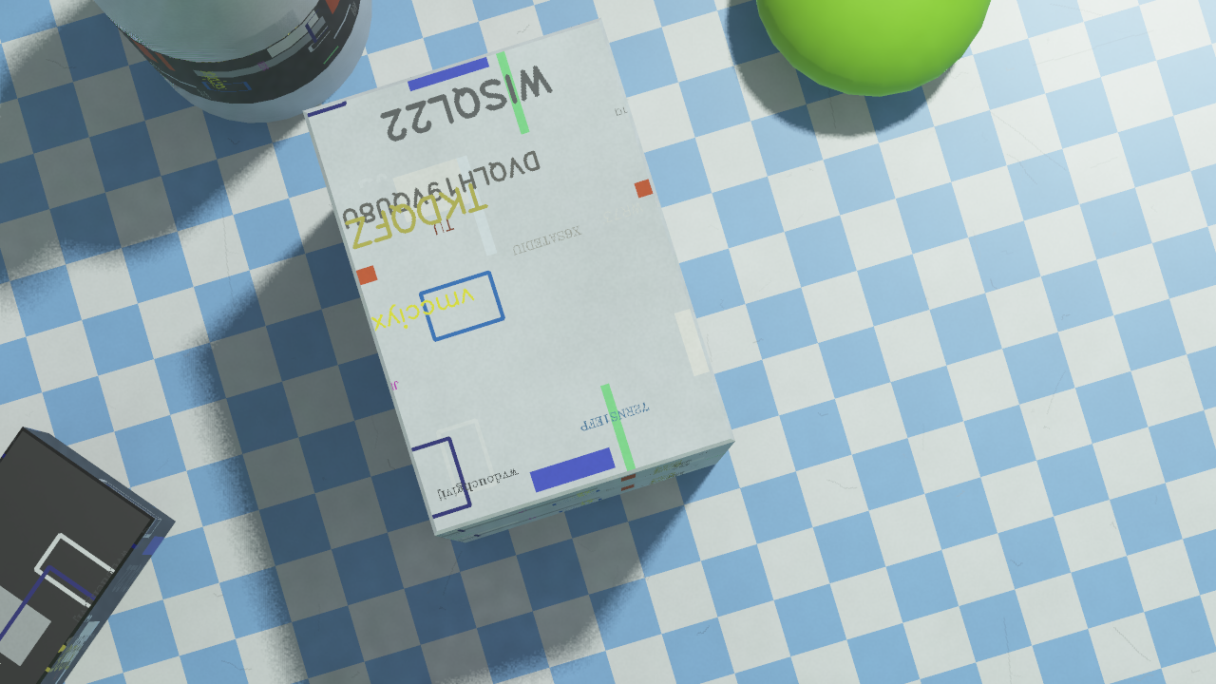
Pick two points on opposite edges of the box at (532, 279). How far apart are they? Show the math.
Actual size ≈ 6.7 cm
Edges: (371, 330), (669, 237)
Size in the image = √((669 - 371)² + (330 - 237)²) = 312 px
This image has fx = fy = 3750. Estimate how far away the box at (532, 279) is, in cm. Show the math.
Distance from the camera = focal length × actual size / size in the image = 3750 × 6.7 / 312 = 80.5 cm
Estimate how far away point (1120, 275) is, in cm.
96.9
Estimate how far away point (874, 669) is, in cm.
96.3
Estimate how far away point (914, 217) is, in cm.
97.0
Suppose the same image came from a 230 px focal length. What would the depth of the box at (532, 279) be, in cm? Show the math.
Distance from the camera = focal length × actual size / size in the image = 230 × 6.7 / 312 = 4.9 cm
